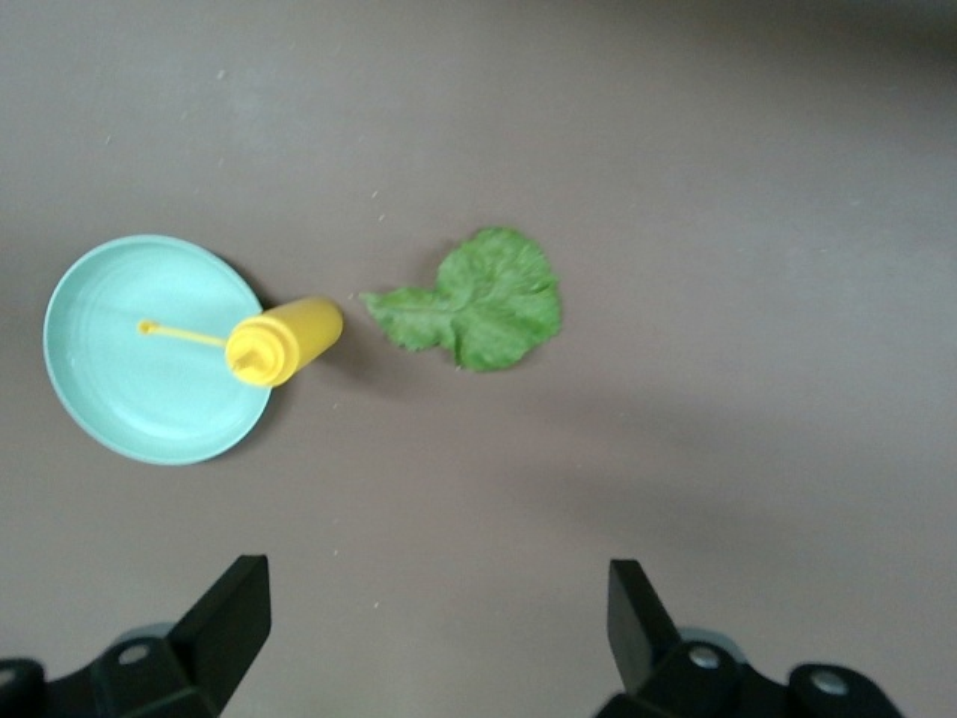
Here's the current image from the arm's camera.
> Looking at this photo, what's the depth of the ruffled green lettuce leaf?
a: 50.3 cm
b: 25.4 cm
c: 35.7 cm
a: 50.3 cm
> Depth to the yellow mustard bottle, please.
a: 12.7 cm
b: 39.2 cm
c: 22.3 cm
d: 68.8 cm
b: 39.2 cm
> In the end effector's frame, what is the left/right and up/down move toward the ruffled green lettuce leaf?
a: 1.3 cm to the right, then 7.3 cm down
b: 1.3 cm to the right, then 7.3 cm up
b: 1.3 cm to the right, then 7.3 cm up
> lateral delta fingertips to the yellow mustard bottle
a: 11.9 cm to the left
b: 11.9 cm to the right
a: 11.9 cm to the left
> Based on the wrist camera, what up or down move of the end effector aligns it with the yellow mustard bottle?
a: 4.8 cm up
b: 4.8 cm down
a: 4.8 cm up
